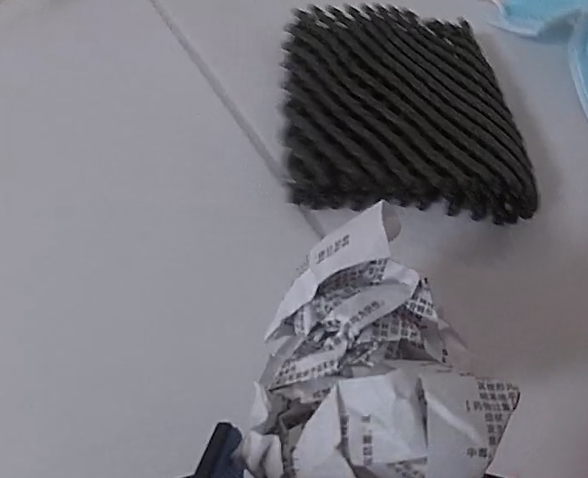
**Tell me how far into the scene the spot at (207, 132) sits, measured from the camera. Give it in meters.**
I'd say 0.224 meters.

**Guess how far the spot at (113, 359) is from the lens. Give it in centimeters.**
The spot at (113, 359) sits about 16.4 centimeters away.

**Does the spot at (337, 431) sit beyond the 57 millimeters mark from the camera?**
yes

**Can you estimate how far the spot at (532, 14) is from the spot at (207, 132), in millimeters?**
Best guess: 218 millimeters.

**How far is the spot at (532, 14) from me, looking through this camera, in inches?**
The depth is 11.1 inches.

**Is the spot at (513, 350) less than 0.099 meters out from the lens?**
no

